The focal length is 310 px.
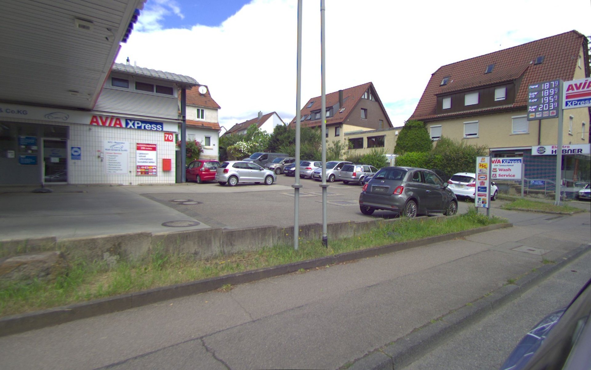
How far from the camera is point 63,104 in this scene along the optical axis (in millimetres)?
14834

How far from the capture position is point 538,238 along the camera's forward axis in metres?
7.61

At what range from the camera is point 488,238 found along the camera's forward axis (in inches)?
289

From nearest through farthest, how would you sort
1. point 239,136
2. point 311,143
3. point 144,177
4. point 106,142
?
point 106,142, point 144,177, point 311,143, point 239,136

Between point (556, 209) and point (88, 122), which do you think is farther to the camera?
point (88, 122)

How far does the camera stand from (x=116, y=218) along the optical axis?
20.3ft

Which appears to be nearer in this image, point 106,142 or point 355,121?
point 106,142

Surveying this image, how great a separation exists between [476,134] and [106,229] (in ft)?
101

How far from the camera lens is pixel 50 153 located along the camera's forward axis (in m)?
14.9

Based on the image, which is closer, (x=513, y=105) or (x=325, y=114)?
(x=325, y=114)

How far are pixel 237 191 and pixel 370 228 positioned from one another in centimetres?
918

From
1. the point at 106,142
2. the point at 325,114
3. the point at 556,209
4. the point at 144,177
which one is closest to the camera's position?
the point at 325,114

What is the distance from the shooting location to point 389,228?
22.5ft

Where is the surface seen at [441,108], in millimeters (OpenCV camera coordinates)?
(14849, -6993, 30301)

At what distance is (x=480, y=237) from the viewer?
7399 mm

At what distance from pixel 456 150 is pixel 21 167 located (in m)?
24.1

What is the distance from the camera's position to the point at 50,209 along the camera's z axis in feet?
22.5

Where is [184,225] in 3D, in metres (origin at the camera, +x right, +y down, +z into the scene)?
(-2.06, 0.81, 5.89)

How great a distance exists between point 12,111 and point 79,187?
4465 mm

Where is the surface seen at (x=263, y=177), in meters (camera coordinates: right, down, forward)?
(-1.77, -0.25, 18.85)

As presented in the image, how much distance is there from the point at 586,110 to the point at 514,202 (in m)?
19.9

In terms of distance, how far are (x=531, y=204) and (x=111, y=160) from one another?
21362 millimetres

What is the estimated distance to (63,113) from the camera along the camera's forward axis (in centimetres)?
1498
